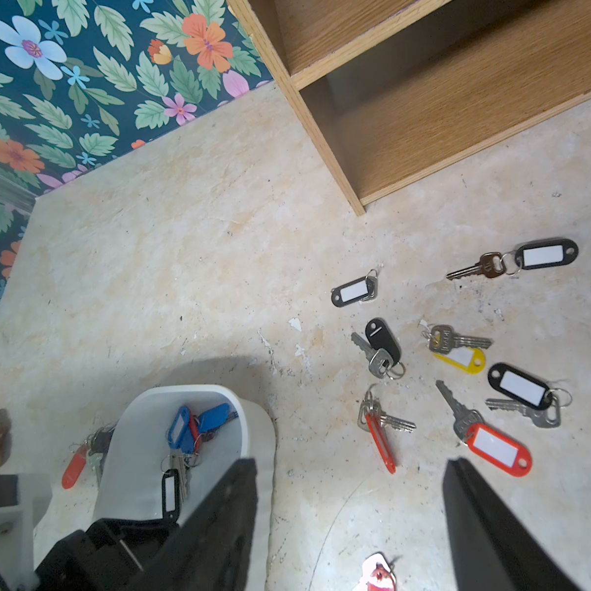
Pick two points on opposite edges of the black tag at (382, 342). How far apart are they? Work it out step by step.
Physical span ≈ 4.7 cm
Endpoints: (369, 320), (396, 364)
Span in the image = √((396 - 369)² + (364 - 320)²) = 52 px
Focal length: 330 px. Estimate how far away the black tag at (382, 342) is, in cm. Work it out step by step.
Depth = focal length × physical span / span in the image = 330 × 4.7 / 52 = 29.8 cm
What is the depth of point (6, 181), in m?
0.710
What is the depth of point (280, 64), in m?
0.226
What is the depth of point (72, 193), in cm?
69.8
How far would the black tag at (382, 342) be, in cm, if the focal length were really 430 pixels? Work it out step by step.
Depth = focal length × physical span / span in the image = 430 × 4.7 / 52 = 38.9 cm
